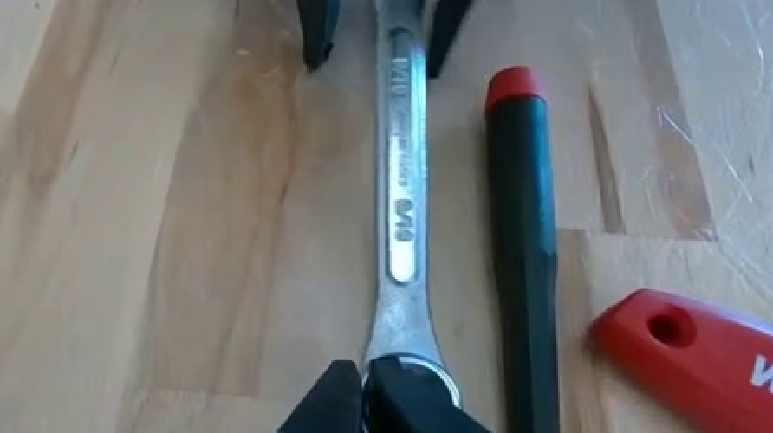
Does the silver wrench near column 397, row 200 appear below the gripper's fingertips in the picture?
no
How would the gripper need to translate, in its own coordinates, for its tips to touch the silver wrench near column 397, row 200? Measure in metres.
right 0.008 meters; up 0.030 meters; forward 0.028 meters
